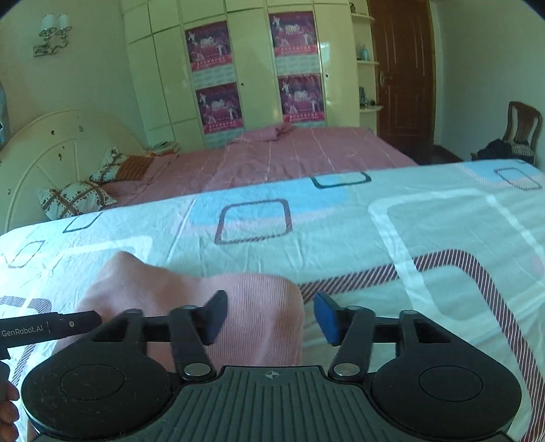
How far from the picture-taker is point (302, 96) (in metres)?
2.049

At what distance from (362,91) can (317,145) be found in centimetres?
153.3

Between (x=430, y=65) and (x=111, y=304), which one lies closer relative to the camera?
(x=111, y=304)

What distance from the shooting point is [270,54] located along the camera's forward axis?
1.823 meters

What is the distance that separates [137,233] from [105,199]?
105.3 cm

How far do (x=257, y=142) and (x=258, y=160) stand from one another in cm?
33.9

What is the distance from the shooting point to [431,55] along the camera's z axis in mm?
2027

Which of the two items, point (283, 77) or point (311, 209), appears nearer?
point (311, 209)

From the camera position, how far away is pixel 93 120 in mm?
1366

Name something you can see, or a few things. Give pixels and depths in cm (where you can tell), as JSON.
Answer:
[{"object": "sheet", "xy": [374, 238], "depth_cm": 29.5}, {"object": "pink cover", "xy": [290, 153], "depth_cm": 132.3}, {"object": "brown door", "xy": [402, 74], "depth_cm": 222.8}, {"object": "white headboard", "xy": [44, 159]}]

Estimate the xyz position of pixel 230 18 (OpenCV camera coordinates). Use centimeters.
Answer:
(-36.5, -189.9, 159.4)

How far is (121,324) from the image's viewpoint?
75 millimetres

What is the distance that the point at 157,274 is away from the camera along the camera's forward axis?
250mm

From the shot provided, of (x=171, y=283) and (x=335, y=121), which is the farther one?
(x=335, y=121)

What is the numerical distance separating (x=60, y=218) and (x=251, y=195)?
3.883ft

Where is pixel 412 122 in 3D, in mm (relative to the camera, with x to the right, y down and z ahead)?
(1716, -1383, 2547)

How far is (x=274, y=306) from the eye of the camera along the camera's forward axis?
197 millimetres

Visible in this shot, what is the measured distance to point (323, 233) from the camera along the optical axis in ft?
1.051
